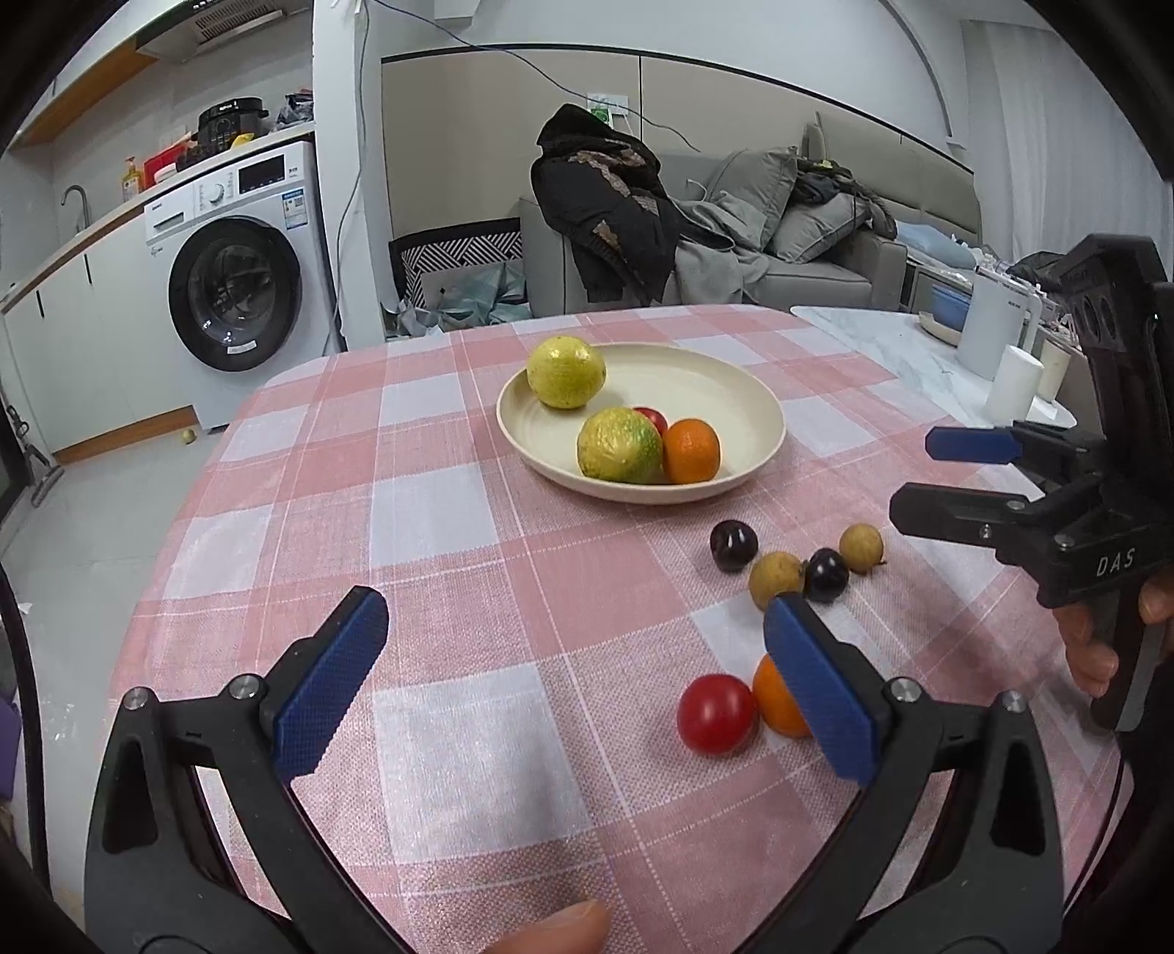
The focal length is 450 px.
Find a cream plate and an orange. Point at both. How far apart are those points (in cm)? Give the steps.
Cream plate: pixel (742, 390), depth ≈ 33.3 cm
Orange: pixel (690, 450), depth ≈ 24.0 cm
Offset in the image plane ≈ 8.4 cm
Depth offset = 33.3 − 24.0 = 9.3 cm
Distance = √(offset in the image plane² + depth offset²) = √(8.4² + 9.3²) = 12.5 cm
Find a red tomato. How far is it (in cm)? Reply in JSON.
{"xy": [716, 714], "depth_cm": 13.0}
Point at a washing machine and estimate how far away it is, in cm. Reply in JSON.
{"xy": [243, 287], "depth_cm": 112.2}
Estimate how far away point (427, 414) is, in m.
0.345
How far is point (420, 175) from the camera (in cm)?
148.9
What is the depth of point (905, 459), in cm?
28.3
